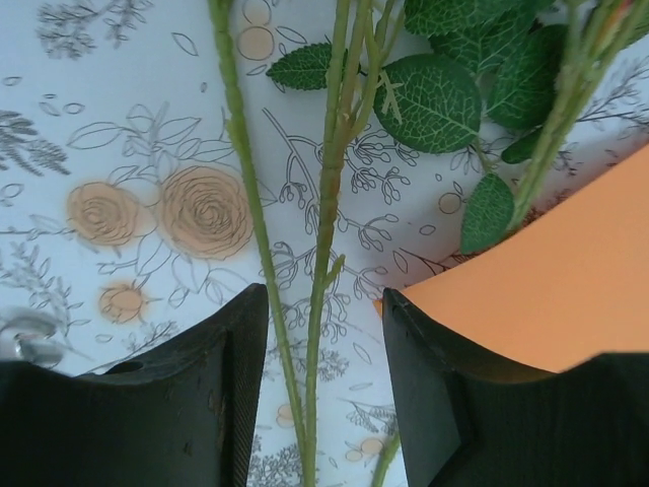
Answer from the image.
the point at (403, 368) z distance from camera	10.6 cm.
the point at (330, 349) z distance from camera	18.1 cm.
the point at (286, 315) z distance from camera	17.5 cm.
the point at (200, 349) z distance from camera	8.6 cm.
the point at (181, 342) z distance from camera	9.2 cm.
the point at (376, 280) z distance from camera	17.0 cm.
